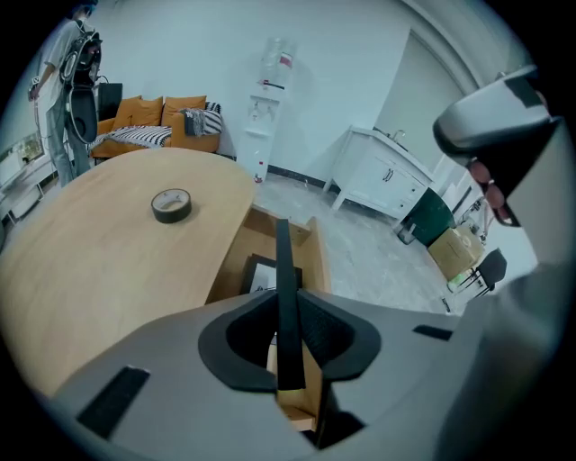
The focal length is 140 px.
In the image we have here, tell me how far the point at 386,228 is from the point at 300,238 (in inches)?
61.02

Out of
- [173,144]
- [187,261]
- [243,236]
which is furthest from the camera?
[173,144]

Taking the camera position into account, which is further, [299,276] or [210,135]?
[210,135]

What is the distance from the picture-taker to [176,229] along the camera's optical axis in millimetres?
139

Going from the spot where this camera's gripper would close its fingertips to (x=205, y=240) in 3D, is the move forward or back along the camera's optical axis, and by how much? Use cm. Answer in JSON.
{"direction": "forward", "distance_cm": 3.3}

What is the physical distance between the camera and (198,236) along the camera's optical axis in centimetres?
14.3

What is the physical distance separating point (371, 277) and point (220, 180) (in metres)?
0.941

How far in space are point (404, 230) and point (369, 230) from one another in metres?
0.630

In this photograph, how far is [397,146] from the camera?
2.679 ft

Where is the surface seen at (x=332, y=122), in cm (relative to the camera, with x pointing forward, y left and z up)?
(112.2, -45.7, 104.3)

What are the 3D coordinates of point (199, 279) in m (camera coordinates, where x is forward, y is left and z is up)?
(0.110, 0.082, -0.049)

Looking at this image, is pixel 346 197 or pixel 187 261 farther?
pixel 346 197

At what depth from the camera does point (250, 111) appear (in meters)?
0.856

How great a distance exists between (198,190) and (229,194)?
0.178 feet

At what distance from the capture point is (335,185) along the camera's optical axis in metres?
1.547

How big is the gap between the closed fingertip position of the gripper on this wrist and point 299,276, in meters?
0.168

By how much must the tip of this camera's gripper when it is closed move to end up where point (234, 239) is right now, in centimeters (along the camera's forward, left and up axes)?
(5.7, 7.5, 3.7)

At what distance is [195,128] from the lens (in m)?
0.728

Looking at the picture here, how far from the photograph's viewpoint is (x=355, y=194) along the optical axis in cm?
116.3

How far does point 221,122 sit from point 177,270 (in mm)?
1607

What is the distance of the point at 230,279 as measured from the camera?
22.6cm

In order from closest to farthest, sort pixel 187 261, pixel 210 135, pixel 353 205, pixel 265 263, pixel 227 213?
pixel 187 261 < pixel 227 213 < pixel 265 263 < pixel 210 135 < pixel 353 205

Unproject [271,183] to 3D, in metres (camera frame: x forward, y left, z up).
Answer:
(1.300, 0.150, 0.437)

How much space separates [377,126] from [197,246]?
1.970 meters

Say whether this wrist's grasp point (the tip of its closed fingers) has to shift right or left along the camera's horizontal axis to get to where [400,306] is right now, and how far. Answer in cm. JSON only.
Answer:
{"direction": "right", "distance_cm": 71.0}

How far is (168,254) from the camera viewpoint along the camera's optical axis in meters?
0.115
